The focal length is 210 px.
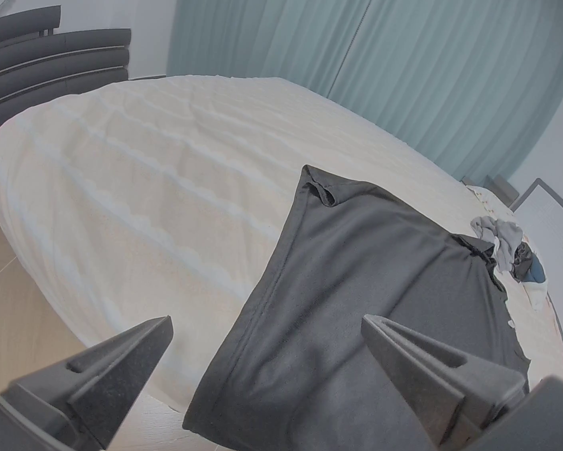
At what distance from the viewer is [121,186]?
0.592 feet

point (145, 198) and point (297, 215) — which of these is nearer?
point (145, 198)

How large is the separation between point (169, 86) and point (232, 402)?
616 mm

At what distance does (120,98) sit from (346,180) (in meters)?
0.474

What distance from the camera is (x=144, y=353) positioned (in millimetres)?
64

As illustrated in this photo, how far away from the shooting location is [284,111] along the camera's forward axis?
1.837 ft

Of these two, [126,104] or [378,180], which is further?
[378,180]

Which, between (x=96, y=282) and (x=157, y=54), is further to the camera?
(x=157, y=54)

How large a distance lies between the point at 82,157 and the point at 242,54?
1.778m

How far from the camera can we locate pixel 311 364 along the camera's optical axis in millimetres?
139

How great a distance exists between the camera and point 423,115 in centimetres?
123.1

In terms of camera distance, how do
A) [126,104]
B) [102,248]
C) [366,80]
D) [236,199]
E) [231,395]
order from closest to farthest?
1. [231,395]
2. [102,248]
3. [236,199]
4. [126,104]
5. [366,80]

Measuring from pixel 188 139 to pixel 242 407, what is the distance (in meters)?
0.327

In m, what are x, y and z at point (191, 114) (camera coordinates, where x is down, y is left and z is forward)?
(-0.214, 0.171, 0.344)

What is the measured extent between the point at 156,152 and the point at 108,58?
1.910 meters

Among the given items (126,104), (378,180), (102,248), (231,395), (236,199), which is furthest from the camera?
(378,180)

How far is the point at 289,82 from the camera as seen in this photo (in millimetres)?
1172

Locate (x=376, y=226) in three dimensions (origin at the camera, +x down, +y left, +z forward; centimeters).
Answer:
(0.1, -14.3, 29.7)

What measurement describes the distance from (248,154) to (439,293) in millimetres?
358

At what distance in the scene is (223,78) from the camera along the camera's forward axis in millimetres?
694

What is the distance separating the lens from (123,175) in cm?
19.0

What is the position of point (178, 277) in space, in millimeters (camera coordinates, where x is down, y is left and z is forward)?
(42, 82, 151)

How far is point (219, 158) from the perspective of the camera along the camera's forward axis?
27.5cm
